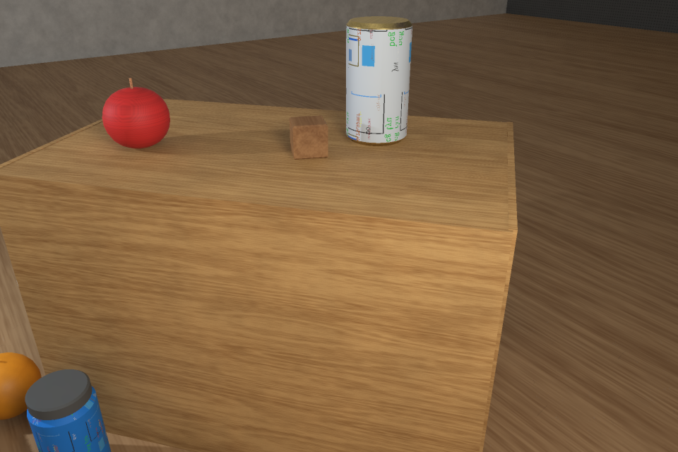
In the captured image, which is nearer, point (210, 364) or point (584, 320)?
point (210, 364)

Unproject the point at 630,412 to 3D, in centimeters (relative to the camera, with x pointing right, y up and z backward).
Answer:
(35.0, -22.3, -68.1)

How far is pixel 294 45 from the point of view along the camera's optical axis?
3026mm

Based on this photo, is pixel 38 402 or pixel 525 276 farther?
pixel 525 276

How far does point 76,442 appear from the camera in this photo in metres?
0.56

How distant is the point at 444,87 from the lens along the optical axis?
7.088 feet

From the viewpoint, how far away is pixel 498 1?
4.22 metres

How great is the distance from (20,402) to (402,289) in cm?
48.0

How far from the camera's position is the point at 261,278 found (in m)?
0.50

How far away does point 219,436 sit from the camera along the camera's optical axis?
60.7cm

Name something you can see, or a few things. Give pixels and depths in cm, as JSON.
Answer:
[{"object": "jar", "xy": [66, 414], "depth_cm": 54.4}, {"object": "cube", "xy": [308, 137], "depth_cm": 55.0}]

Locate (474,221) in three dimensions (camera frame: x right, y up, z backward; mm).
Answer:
(104, 4, -436)

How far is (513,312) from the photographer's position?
86.2 centimetres

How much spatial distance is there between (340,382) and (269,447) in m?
0.13

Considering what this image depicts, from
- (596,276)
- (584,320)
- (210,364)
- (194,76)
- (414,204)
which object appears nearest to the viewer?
(414,204)

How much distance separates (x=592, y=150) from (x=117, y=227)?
4.427ft

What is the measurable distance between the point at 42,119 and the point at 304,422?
1.61 metres

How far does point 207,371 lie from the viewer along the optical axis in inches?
22.32
